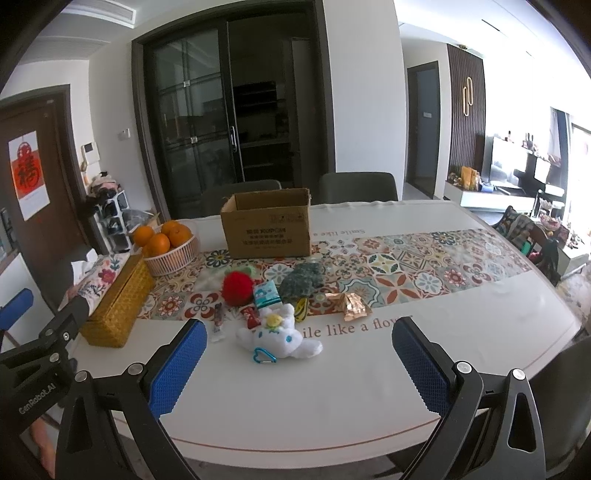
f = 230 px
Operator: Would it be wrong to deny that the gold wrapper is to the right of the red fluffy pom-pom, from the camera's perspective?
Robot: yes
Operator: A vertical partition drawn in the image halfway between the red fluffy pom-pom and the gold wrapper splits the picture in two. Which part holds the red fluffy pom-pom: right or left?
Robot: left
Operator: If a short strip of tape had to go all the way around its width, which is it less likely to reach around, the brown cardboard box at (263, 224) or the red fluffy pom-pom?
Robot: the brown cardboard box
